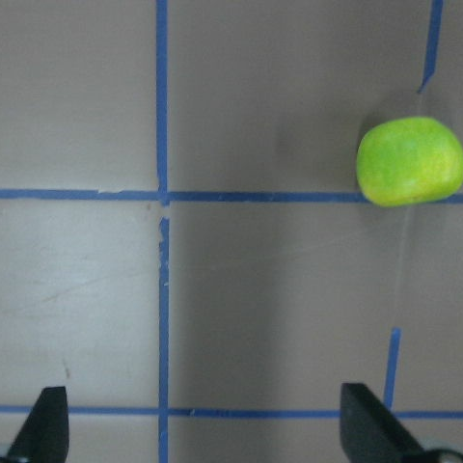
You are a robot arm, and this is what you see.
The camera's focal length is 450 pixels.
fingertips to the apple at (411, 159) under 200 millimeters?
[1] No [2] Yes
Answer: 1
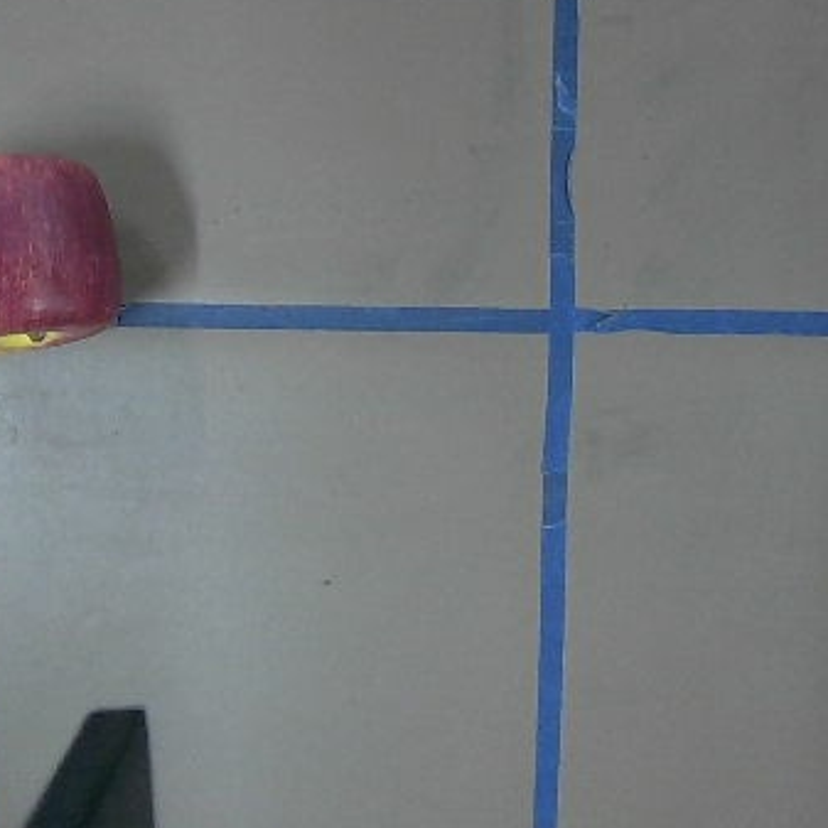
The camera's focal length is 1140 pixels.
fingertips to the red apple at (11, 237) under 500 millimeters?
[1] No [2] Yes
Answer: 2
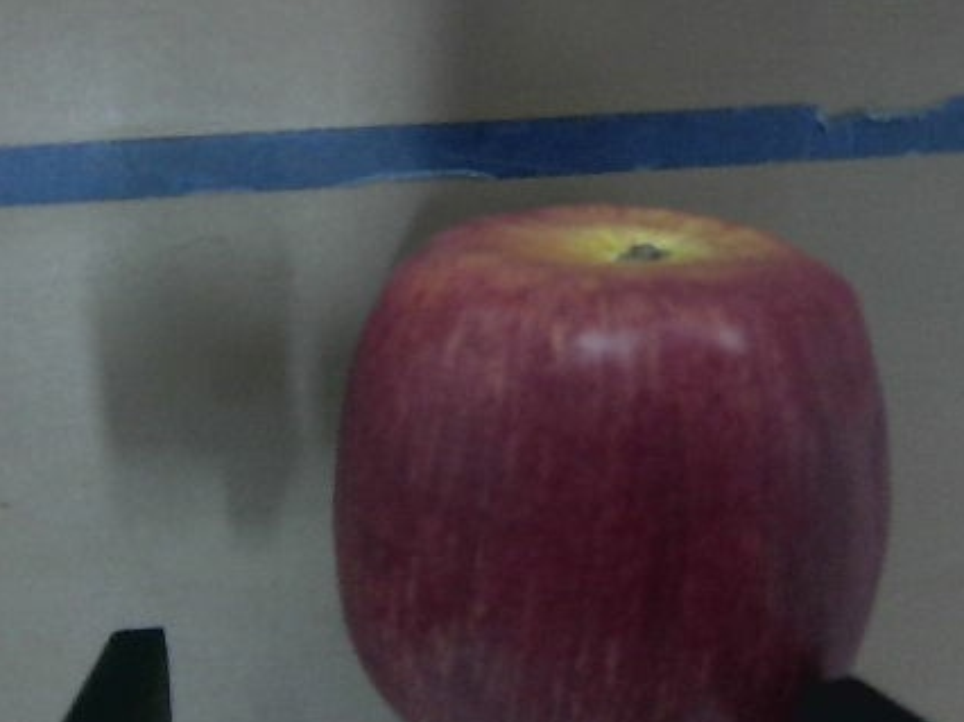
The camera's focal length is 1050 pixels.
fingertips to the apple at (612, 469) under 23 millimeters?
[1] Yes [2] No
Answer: 2
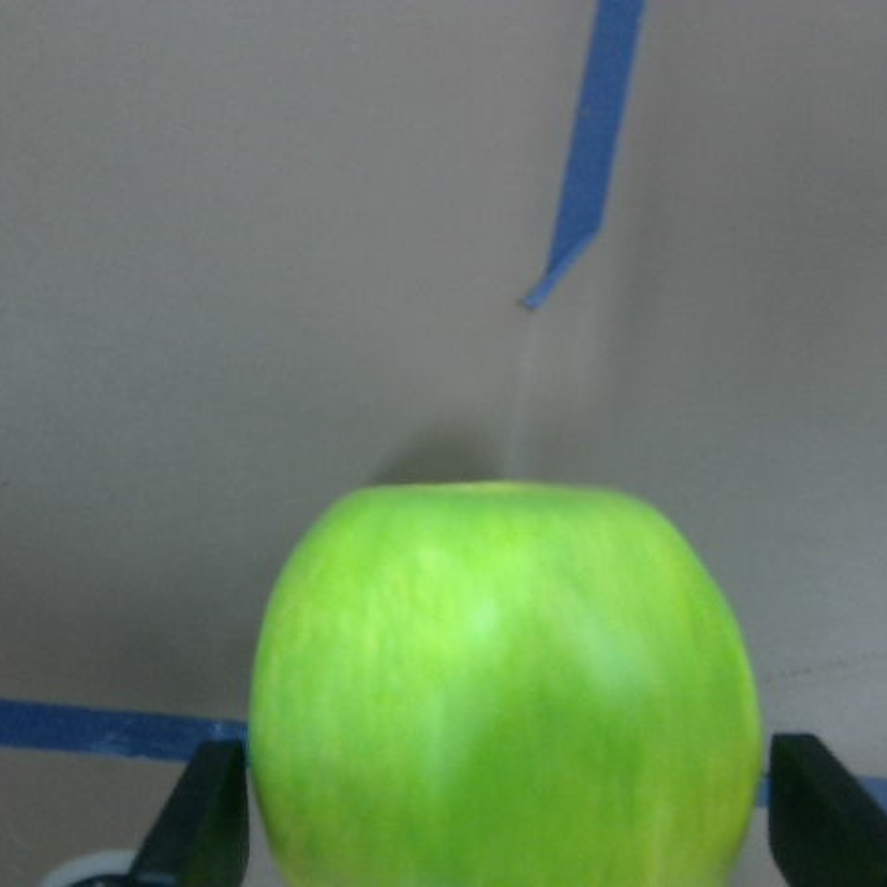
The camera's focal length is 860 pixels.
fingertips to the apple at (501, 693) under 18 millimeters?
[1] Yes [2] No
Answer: 2
